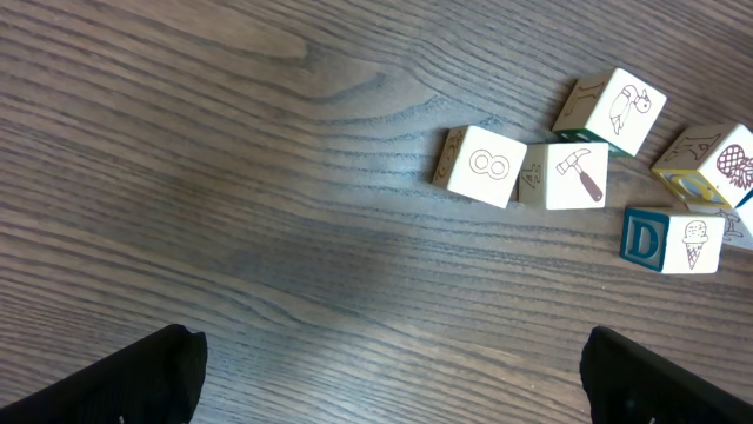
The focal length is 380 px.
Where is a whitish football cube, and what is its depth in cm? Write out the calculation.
Location: (482, 154)
Edges: (443, 152), (516, 177)
Size in pixels = √((516 - 443)² + (177 - 152)²) = 77 px
Actual size ≈ 3.6 cm
Distance from the camera = focal length × actual size / size in pixels = 380 × 3.6 / 77 = 17.8 cm
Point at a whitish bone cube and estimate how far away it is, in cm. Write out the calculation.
Location: (671, 237)
Edges: (668, 272), (676, 210)
Size in pixels = √((676 - 668)² + (272 - 210)²) = 63 px
Actual size ≈ 3.1 cm
Distance from the camera = focal length × actual size / size in pixels = 380 × 3.1 / 63 = 18.7 cm
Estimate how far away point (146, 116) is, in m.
0.180
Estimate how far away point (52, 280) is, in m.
0.186
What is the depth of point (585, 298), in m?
0.221
